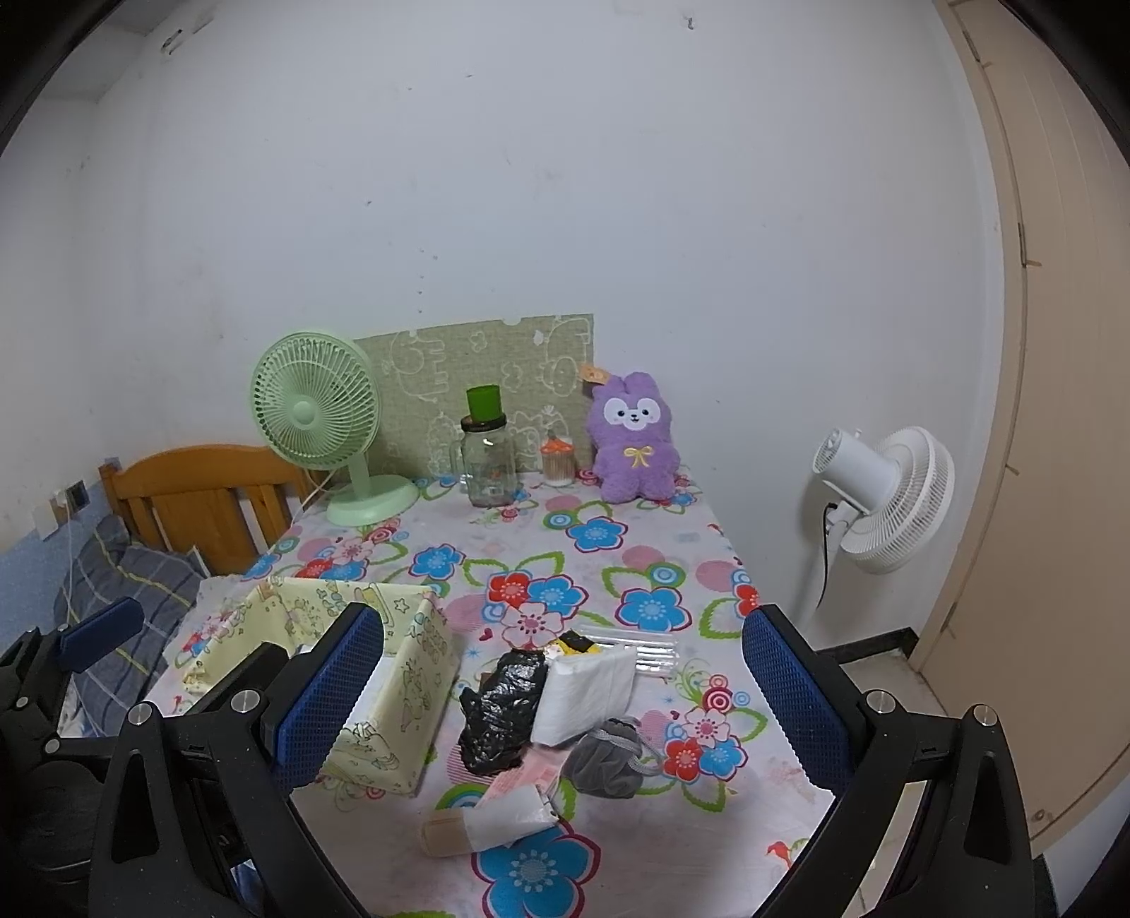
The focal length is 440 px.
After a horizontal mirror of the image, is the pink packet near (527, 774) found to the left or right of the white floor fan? right
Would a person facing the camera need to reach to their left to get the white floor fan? yes
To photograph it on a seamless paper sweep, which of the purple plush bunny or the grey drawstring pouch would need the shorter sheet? the grey drawstring pouch
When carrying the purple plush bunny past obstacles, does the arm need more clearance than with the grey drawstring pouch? yes
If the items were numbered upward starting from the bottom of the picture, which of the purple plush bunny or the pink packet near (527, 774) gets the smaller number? the pink packet
